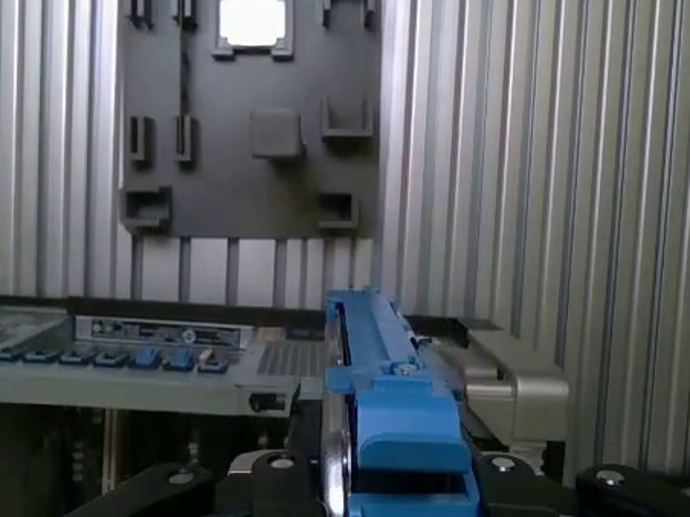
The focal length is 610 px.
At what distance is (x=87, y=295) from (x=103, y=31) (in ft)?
0.705

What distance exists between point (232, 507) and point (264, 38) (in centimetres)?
42.5

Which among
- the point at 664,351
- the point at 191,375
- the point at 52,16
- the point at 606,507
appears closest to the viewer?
the point at 606,507

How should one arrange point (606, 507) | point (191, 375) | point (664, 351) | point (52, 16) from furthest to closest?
point (664, 351) → point (52, 16) → point (191, 375) → point (606, 507)

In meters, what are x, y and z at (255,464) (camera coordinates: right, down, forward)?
(-0.017, 0.038, 0.113)

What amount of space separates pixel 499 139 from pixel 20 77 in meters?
0.395

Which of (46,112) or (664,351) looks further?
(664,351)

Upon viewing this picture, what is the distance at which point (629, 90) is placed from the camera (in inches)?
20.10

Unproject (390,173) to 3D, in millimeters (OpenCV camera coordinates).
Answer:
(37, -71, 501)

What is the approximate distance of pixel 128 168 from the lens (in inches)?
18.60

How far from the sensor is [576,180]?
1.675ft

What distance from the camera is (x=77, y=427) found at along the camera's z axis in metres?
0.476

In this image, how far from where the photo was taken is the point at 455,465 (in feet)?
0.355

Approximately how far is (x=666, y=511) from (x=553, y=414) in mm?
254

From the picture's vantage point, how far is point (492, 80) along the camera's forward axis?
50.2 cm

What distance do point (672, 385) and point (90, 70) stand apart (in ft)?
1.820

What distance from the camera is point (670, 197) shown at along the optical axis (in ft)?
1.693

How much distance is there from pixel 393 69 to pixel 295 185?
0.413ft

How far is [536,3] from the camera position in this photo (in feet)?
1.655

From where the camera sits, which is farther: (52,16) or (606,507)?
(52,16)

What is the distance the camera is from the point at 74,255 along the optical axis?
1.589 ft

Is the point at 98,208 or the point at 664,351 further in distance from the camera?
the point at 664,351

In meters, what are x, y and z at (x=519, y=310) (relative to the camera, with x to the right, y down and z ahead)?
(0.147, 0.043, 0.515)
